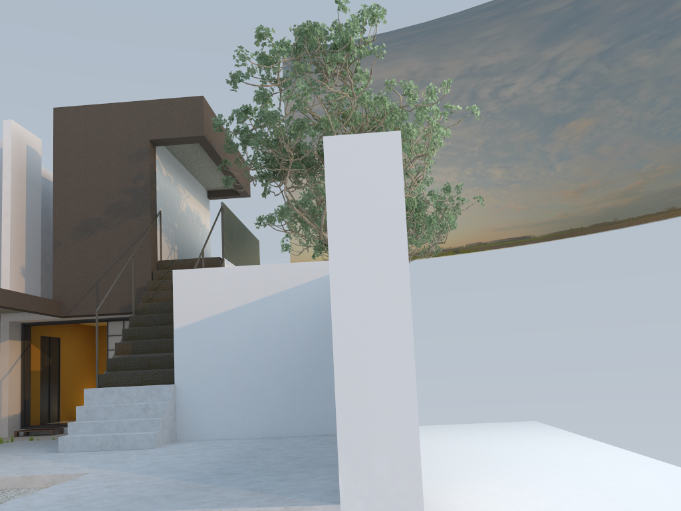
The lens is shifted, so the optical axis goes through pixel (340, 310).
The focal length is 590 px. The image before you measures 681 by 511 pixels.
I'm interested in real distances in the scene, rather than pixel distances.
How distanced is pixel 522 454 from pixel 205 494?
7.37 metres

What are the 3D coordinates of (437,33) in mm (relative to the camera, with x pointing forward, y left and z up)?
(21633, -3565, 10216)

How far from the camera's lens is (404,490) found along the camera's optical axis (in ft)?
11.2

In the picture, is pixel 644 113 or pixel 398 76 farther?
pixel 398 76

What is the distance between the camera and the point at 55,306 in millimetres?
9938

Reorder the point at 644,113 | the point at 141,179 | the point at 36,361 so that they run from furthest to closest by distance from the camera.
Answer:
1. the point at 644,113
2. the point at 36,361
3. the point at 141,179

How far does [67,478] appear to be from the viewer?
5214 mm

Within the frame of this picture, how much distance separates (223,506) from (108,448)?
12.8 feet

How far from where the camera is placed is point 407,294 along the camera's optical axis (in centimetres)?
354

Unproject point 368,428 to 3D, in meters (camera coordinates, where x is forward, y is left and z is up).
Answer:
(3.47, -0.17, -0.69)

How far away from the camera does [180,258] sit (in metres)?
11.6

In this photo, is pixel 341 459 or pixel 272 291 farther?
pixel 272 291

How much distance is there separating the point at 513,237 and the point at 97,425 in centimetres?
1593

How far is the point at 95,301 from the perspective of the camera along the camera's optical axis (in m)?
10.1

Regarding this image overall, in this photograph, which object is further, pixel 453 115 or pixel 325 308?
pixel 453 115

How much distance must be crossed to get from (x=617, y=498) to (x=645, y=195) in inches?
534

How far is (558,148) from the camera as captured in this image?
19.2 m

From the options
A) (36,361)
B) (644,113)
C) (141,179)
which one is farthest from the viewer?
(644,113)

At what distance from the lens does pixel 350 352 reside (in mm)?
3528

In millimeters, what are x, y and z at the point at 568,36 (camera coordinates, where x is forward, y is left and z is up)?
(19195, -7468, 8979)

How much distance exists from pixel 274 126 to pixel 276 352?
3526mm

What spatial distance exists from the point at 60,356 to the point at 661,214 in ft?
53.5

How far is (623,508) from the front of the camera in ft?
19.8
